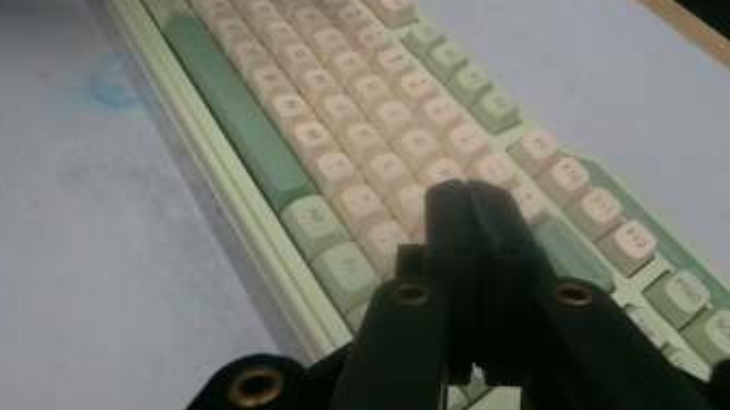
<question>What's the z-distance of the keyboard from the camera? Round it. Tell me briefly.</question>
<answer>Roughly 0.20 m.</answer>
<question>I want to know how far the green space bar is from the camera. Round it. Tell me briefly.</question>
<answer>Close to 0.18 m.</answer>
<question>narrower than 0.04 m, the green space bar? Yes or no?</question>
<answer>yes</answer>
